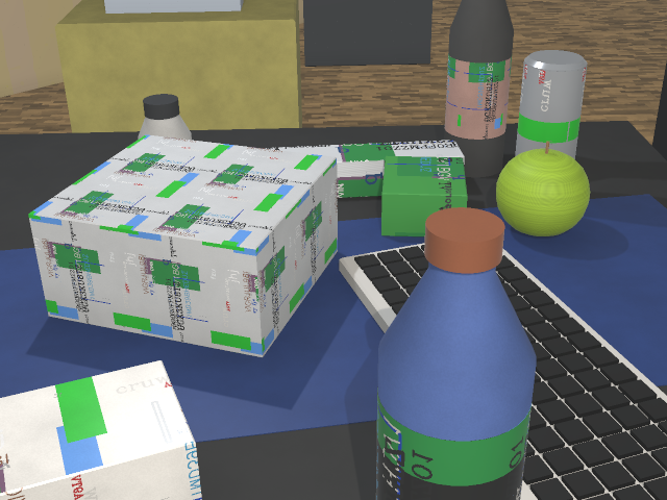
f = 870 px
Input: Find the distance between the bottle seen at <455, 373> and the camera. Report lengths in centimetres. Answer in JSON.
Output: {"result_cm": 33.0}
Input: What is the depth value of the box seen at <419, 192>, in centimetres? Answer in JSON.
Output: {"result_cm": 72.8}
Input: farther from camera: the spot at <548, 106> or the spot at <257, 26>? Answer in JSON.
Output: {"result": "spot at <257, 26>"}
